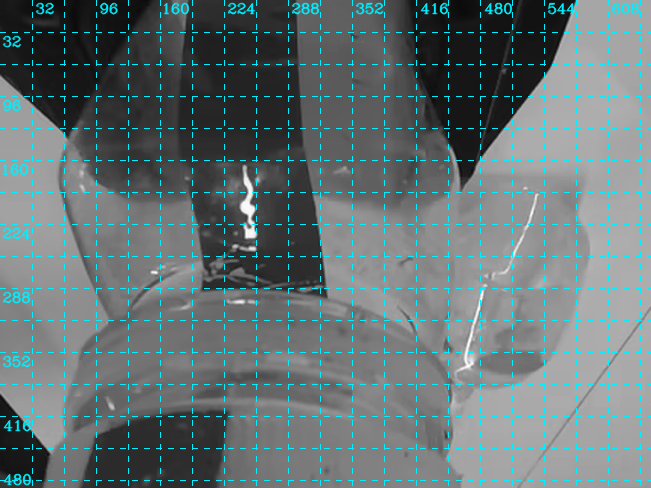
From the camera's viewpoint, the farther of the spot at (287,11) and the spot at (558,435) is the spot at (558,435).
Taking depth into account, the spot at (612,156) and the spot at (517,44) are 23 centimetres apart.
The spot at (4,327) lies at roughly 34 centimetres from the camera.
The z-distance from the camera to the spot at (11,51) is 7 centimetres.
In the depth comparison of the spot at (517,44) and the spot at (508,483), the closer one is the spot at (517,44).
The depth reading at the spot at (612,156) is 26 centimetres.
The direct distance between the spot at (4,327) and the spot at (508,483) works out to 46 centimetres.
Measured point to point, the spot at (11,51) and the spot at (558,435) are 51 centimetres apart.
